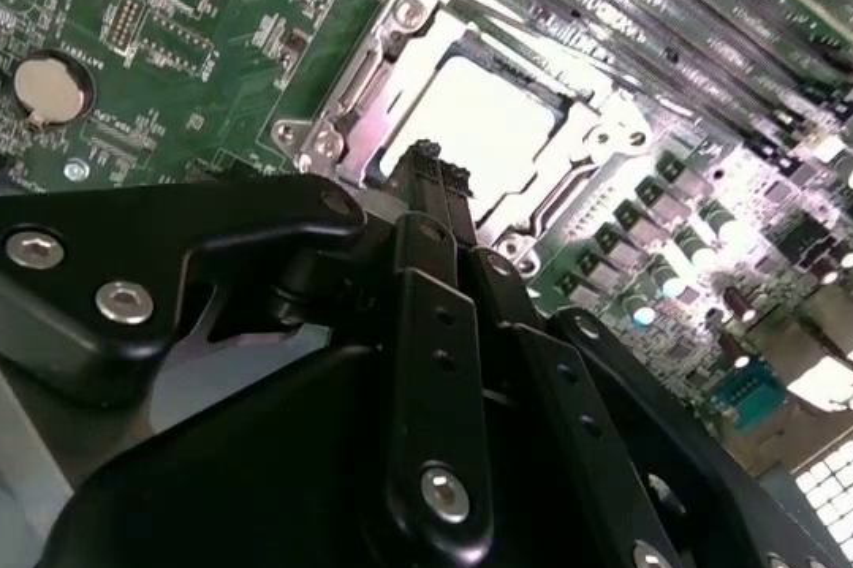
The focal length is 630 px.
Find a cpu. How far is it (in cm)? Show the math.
Position in the image: (467, 117)
Endpoints: (413, 109), (531, 174)
Size in the image = sqrt((531 - 413)^2 + (174 - 109)^2) = 135 px
Physical size: about 4.2 cm
Depth = focal length * physical size / size in the image = 630 * 4.2 / 135 = 19.6 cm
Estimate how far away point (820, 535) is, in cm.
20.5
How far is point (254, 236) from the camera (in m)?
0.096
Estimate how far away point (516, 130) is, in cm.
18.6
